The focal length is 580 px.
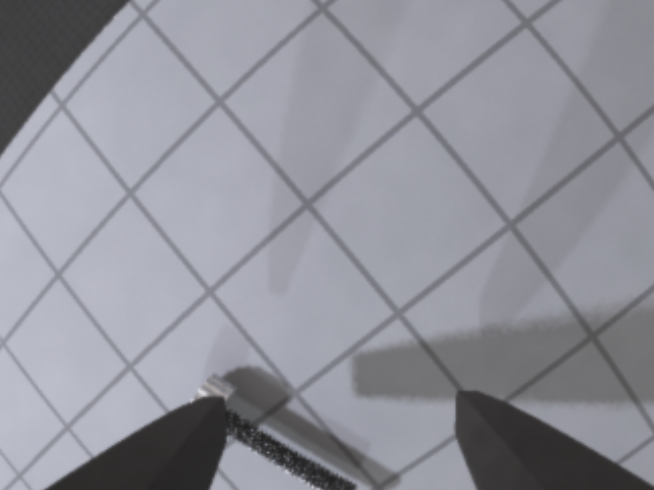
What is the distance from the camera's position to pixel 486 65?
0.179 meters

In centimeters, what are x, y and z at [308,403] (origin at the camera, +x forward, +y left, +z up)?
(20.4, 0.7, -5.7)

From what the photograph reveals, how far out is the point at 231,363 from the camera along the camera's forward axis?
20.7 cm

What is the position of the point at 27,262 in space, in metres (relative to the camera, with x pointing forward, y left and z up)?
(0.220, 0.124, -0.005)

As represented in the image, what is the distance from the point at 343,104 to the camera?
18.9 cm

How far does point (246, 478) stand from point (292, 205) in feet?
0.350

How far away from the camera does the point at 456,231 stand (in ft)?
0.614

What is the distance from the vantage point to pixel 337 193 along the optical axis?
19.3cm

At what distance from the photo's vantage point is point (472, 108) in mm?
182

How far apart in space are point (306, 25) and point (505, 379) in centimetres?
13.7

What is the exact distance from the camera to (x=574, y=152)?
0.580 ft

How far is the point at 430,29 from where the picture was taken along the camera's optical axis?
0.181m
